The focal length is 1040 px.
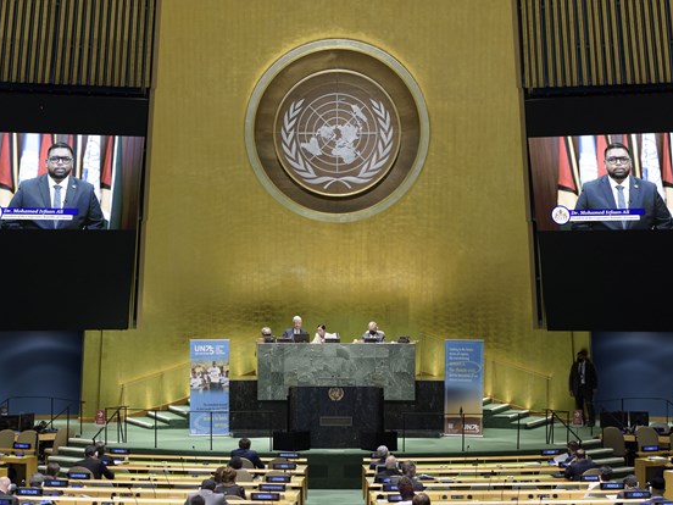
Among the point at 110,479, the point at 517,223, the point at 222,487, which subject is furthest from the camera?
the point at 517,223

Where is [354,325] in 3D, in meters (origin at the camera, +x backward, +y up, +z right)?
(-19.48, -1.36, 0.33)

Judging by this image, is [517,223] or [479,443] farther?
[517,223]

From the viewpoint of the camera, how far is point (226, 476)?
9407 millimetres

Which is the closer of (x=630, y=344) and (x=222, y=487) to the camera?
(x=222, y=487)

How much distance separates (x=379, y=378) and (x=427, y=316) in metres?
3.20

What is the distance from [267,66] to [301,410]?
23.6ft

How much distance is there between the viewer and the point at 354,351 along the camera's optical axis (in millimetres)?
16531

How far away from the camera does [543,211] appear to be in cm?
1762

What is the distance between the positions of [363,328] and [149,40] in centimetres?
657

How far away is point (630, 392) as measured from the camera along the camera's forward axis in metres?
19.6

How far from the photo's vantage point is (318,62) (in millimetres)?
19735

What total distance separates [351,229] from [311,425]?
17.0 ft

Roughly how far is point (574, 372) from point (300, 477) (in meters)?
7.88

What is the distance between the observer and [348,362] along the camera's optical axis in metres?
16.5

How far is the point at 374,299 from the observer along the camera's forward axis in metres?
19.5

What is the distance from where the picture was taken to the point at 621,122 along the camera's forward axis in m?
17.5

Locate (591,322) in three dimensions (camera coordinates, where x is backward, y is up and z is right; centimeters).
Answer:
(-1712, -116, 422)

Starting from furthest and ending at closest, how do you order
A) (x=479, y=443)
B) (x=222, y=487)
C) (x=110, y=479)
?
1. (x=479, y=443)
2. (x=110, y=479)
3. (x=222, y=487)

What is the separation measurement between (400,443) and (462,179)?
18.7ft

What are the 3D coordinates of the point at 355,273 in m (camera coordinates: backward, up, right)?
(-19.61, -0.40, 0.36)

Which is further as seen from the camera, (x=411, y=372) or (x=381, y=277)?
(x=381, y=277)

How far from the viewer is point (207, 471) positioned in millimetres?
12455
